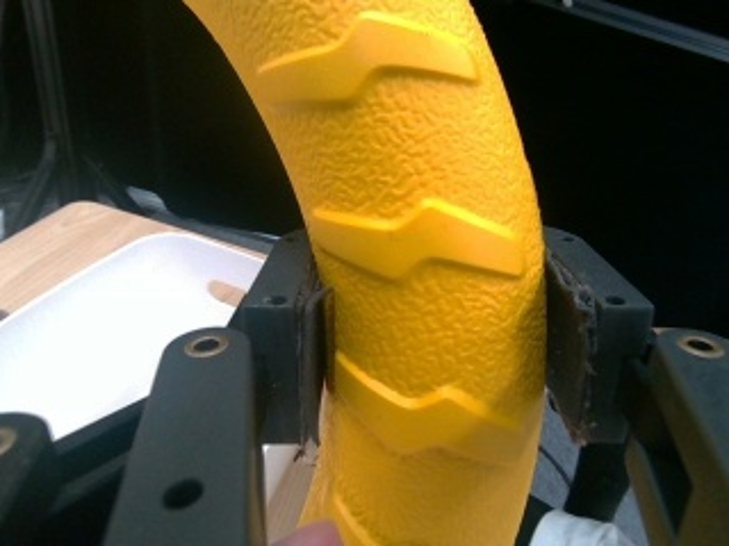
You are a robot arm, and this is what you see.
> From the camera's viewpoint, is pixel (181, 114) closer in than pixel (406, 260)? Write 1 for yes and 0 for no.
0
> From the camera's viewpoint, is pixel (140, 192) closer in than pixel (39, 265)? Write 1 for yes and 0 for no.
0
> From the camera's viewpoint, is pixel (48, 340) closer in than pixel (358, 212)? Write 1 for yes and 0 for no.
0
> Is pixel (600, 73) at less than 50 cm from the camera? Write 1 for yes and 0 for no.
0
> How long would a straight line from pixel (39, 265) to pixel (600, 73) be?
roughly 112.2 cm
